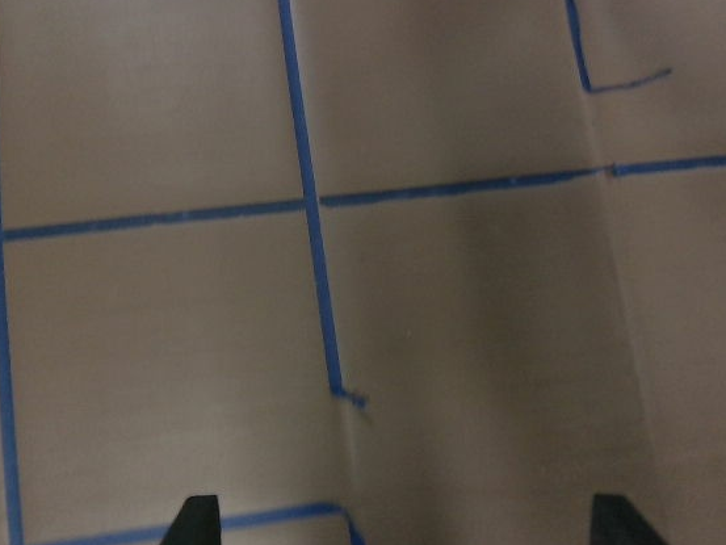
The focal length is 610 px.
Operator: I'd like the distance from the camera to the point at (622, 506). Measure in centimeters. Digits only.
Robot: 13.4
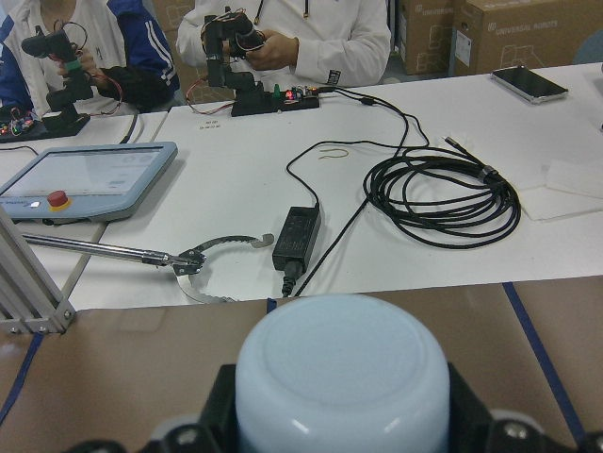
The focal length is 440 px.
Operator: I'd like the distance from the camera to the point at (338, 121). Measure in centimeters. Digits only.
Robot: 89.1
